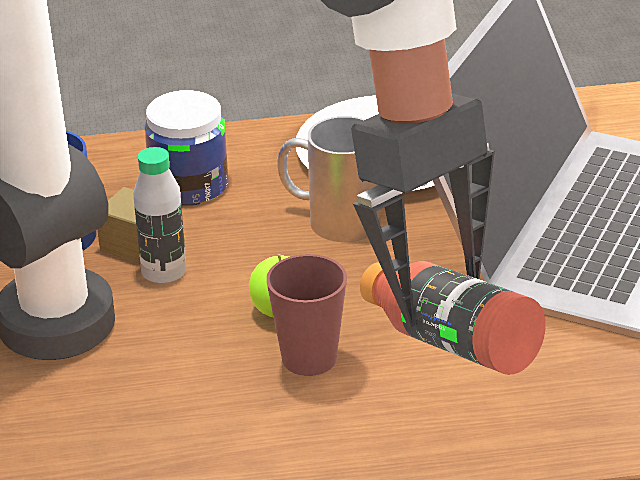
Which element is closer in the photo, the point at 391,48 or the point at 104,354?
the point at 391,48

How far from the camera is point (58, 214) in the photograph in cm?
151.6

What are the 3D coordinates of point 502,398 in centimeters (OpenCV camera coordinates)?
(16.7, 14.5, 153.0)

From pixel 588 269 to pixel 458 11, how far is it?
2.246m

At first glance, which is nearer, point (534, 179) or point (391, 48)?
point (391, 48)

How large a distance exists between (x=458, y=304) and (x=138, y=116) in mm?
2446

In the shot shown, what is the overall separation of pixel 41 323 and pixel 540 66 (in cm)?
60.7

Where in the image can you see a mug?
(329, 179)

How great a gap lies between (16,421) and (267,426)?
0.229m

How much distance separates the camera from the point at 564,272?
1.664 meters

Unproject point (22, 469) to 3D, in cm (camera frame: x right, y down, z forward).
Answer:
(-26.1, 20.1, 146.7)

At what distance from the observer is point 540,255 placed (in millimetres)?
1688

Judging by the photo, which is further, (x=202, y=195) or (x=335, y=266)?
(x=202, y=195)

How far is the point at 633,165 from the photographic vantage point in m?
1.820

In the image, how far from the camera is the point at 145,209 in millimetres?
1637

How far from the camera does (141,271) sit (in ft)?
5.576

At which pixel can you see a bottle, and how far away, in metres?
(159, 218), 1.641 metres

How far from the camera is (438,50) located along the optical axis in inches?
41.83

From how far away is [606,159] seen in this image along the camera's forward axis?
6.014ft
